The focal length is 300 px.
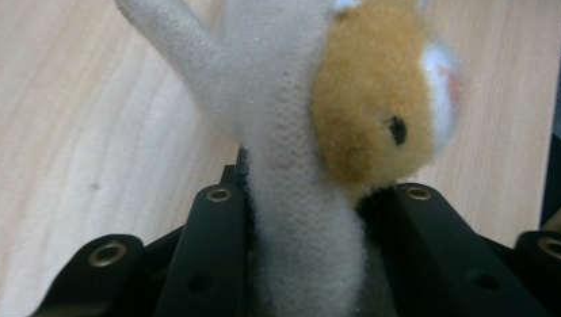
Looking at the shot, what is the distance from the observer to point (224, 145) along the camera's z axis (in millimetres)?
160

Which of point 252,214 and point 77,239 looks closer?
point 252,214

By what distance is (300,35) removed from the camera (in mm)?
73

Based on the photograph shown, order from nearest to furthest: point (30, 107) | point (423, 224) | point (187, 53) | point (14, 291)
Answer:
point (423, 224) → point (187, 53) → point (14, 291) → point (30, 107)

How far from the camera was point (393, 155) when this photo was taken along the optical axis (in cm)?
7.0

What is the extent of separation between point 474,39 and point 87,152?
242 mm

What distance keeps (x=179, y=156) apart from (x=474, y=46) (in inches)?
7.68

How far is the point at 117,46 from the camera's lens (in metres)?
0.17

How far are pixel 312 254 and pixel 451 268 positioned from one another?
1.21 inches

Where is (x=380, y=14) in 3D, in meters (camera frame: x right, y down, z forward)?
(0.024, -0.035, 0.071)

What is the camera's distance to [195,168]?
15.6 cm

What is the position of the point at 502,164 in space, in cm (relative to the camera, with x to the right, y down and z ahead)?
(13.0, 0.4, 17.1)

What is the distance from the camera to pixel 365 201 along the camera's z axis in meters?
0.08

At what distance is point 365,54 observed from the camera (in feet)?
0.23

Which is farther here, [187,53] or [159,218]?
[159,218]

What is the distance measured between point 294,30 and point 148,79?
121mm

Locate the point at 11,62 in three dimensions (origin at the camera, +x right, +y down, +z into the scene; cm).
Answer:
(-14.9, -5.3, 16.2)

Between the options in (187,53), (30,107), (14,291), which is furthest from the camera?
(30,107)

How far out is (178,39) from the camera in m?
0.11

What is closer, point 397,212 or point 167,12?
point 397,212

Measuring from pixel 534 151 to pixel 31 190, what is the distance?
0.918 feet

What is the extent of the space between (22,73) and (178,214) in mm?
118

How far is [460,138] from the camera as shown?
17.2 centimetres
